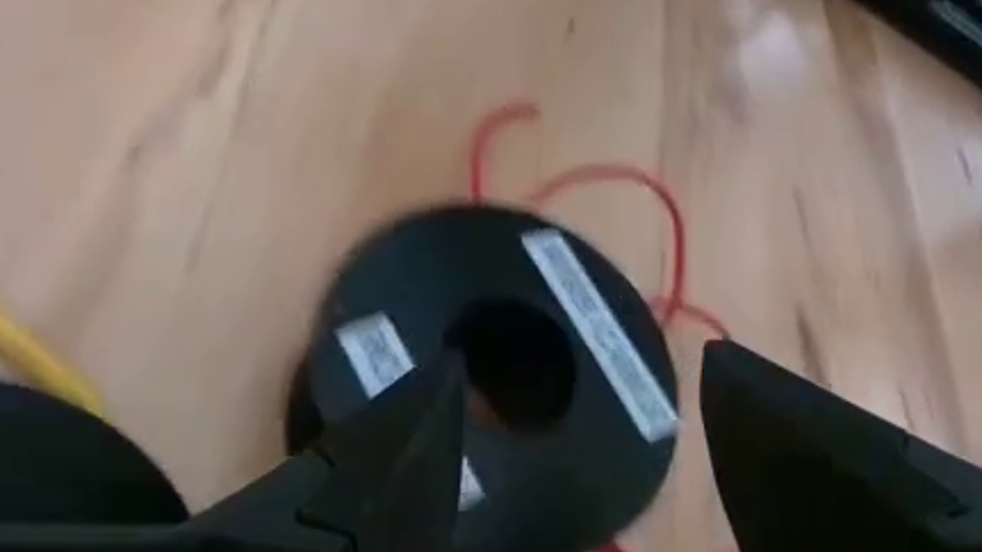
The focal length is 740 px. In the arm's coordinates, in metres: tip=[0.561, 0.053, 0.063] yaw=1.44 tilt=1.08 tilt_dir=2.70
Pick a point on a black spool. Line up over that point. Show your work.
Black spool: pixel (504, 372)
Spot straight below the gripper: (520, 424)
Gap right in the picture ≈ 0.004 m
Gap up in the picture ≈ 0.017 m
Picture right, in the arm's axes = (cos(yaw), sin(yaw)) = (cos(1.44), sin(1.44)) = (0.130, 0.991)
Picture up, in the arm's axes = (-sin(yaw), cos(yaw)) = (-0.991, 0.130)
Move = gap right × picture right + gap up × picture up = 0.004 × (0.130, 0.991) + 0.017 × (-0.991, 0.130) = (-0.016, 0.006) m
Target = tip + move = (0.561, 0.053) + (-0.016, 0.006) = (0.545, 0.059) m
Distance to move = √((-0.016)² + 0.006²) = 0.017 m
Lined up already (within 0.02 m)? 0.017 < 0.02, so yes
